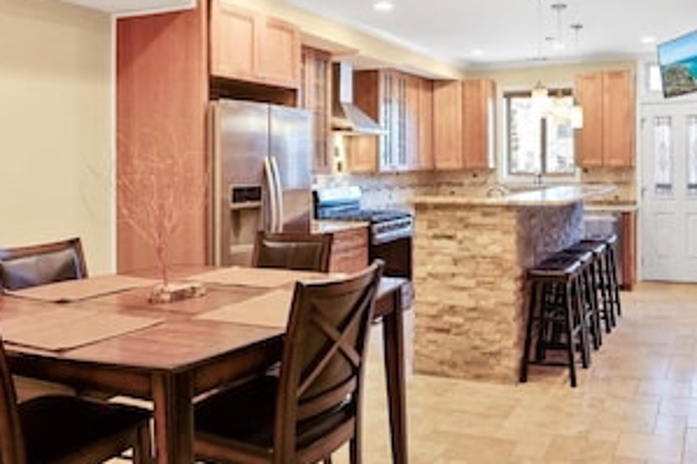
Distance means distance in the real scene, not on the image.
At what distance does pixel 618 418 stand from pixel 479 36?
165 inches

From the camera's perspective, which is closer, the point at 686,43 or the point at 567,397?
the point at 567,397

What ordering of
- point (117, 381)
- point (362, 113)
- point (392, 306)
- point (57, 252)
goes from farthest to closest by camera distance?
point (362, 113), point (57, 252), point (392, 306), point (117, 381)

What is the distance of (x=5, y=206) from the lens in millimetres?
4084

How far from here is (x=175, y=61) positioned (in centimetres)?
441

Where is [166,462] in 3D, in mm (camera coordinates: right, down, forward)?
(-418, 546, 1752)

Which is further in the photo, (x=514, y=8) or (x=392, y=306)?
(x=514, y=8)

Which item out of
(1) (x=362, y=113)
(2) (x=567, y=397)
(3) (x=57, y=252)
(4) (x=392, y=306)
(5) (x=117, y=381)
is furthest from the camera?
(1) (x=362, y=113)

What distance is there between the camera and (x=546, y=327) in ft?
15.2

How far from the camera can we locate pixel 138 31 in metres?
4.54

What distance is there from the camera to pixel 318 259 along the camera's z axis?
3349 mm

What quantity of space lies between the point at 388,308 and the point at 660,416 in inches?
73.8

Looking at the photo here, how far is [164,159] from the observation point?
14.7 ft

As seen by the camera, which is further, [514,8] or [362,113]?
[362,113]

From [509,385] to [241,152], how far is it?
7.35 ft

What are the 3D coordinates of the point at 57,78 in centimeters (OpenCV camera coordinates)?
(-166, -91, 430)

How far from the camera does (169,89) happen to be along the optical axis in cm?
444

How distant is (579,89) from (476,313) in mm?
4278

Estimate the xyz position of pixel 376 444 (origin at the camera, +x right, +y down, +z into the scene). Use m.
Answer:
(0.16, 1.03, 3.43)

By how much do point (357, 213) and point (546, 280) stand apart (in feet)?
8.94

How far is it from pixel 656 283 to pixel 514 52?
306cm

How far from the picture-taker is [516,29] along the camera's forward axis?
616 cm

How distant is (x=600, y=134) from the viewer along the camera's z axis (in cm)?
739
